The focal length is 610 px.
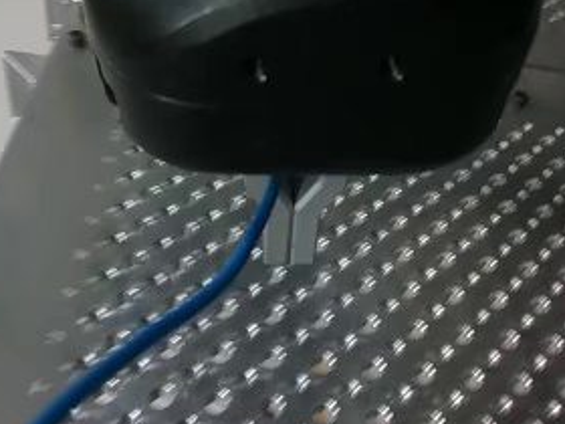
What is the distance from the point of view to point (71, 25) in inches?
14.50

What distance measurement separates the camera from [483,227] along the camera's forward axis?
31.0cm

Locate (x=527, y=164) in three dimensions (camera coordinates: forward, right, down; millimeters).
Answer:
(352, 136, -26)

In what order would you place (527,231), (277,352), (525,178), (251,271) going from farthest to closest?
(525,178), (527,231), (251,271), (277,352)

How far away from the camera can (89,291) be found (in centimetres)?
24.3

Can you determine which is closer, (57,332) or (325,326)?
(57,332)

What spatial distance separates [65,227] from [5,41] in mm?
165

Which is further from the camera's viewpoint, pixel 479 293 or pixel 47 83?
pixel 47 83

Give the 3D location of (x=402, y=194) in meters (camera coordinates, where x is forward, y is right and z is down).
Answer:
(0.316, 0.061, -0.009)

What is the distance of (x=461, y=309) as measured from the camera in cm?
27.2

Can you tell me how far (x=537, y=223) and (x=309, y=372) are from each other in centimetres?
15.5

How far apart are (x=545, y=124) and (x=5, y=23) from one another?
1.106 ft

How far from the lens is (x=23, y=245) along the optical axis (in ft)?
0.831

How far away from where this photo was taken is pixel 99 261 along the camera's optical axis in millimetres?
254

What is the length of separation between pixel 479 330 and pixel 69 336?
16.8cm

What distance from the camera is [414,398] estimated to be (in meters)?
0.238

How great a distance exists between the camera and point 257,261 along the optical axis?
0.268 m

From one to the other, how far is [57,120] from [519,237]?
24.1 cm

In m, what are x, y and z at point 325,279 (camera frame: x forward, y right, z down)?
(0.272, 0.019, 0.030)

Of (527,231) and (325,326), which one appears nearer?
(325,326)

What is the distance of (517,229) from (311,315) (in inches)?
4.89

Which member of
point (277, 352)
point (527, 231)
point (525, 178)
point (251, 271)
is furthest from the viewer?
point (525, 178)

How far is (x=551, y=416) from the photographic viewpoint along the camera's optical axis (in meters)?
0.244
